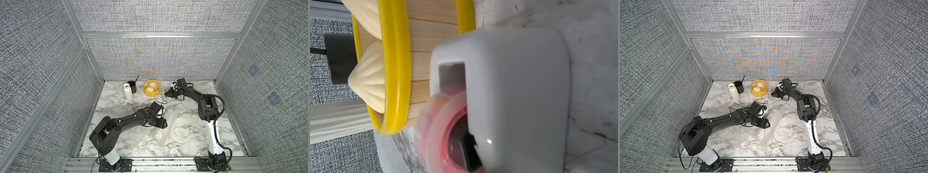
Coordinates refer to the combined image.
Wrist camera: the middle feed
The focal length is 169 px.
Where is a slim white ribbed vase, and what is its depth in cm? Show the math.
Location: (316, 121)
Edges: (312, 105), (320, 142)
Apparent span = sqrt((320 - 312)^2 + (142 - 105)^2) = 38 px
Real span: about 5.8 cm
Distance = focal length * real span / apparent span = 169 * 5.8 / 38 = 25.8 cm
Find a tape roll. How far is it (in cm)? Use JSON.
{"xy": [436, 132], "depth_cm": 6.5}
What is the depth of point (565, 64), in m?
0.069
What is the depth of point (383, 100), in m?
0.151
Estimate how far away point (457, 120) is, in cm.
6.6
